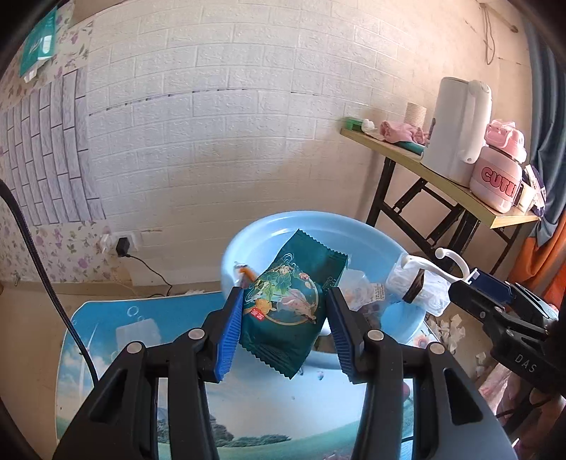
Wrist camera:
Q: What's the distance between the basin located at [248, 244] and the surface at [191, 225]? Reply in plain English.
A: The vector from the basin located at [248, 244] to the surface at [191, 225] has a length of 55.4 centimetres.
Q: Q: distance between the surface at [354, 221] and the surface at [385, 339]? Reply in plain English.
A: The surface at [354, 221] and the surface at [385, 339] sit about 29.0 centimetres from each other.
Q: Judging from the image, how far is the surface at [255, 98] from the surface at [302, 147]? Reply in plain English.
A: The segment joining the surface at [255, 98] and the surface at [302, 147] has a length of 23.1 centimetres.
